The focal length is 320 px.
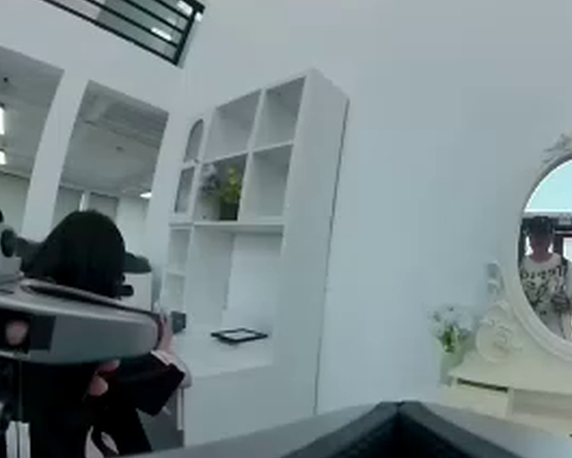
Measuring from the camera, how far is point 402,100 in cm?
120.8

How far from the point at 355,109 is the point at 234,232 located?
0.861 m

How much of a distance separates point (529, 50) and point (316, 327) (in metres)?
1.345

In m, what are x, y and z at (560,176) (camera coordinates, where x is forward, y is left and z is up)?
(0.728, -0.791, 0.171)

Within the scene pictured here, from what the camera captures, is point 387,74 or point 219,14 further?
point 219,14

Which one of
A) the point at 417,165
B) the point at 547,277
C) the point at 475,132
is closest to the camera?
the point at 547,277

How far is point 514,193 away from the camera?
80.3 cm

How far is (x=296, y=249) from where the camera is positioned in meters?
1.243

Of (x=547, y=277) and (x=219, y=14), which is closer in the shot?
(x=547, y=277)

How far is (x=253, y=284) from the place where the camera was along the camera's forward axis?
1.678 meters

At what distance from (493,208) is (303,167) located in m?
0.715

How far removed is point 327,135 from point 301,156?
0.185m

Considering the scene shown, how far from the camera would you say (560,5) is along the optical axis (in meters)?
0.773

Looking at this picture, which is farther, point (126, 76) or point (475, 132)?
point (126, 76)

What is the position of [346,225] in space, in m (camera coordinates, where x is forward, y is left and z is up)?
(1.322, -0.243, 0.013)

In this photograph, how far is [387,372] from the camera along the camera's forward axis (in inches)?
42.64

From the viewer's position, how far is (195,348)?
1.270 meters

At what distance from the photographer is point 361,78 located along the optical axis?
4.569 feet

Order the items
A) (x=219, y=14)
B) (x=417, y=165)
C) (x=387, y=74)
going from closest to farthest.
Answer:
(x=417, y=165)
(x=387, y=74)
(x=219, y=14)

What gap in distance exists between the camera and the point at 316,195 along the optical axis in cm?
131.2

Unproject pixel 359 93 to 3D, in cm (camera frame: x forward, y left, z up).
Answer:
(138.5, -30.2, 60.9)

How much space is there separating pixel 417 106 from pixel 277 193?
71.0 centimetres

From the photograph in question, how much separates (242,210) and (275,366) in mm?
638
